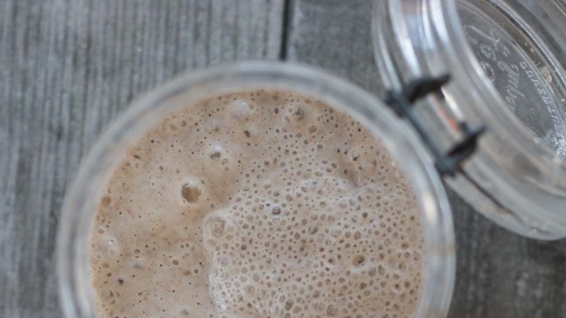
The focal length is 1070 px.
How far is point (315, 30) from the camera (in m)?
0.338
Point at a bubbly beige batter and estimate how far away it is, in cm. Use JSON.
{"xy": [256, 258], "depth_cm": 30.1}
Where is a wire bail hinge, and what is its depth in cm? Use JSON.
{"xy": [408, 114], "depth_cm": 27.8}
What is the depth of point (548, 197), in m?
0.286
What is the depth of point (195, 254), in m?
0.301
